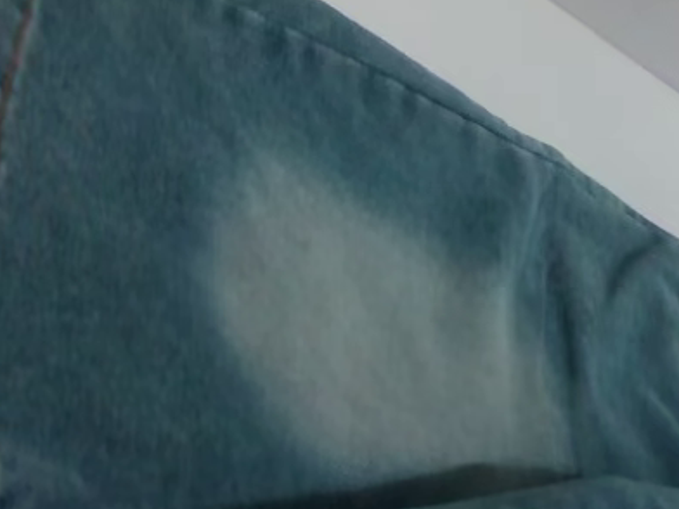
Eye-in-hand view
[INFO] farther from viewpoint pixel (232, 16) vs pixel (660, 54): pixel (660, 54)
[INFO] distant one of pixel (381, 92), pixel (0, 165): pixel (381, 92)
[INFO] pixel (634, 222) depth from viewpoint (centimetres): 49.5
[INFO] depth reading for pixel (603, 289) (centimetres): 45.0
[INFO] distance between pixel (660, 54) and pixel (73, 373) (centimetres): 45.6
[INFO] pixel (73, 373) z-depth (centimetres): 23.0
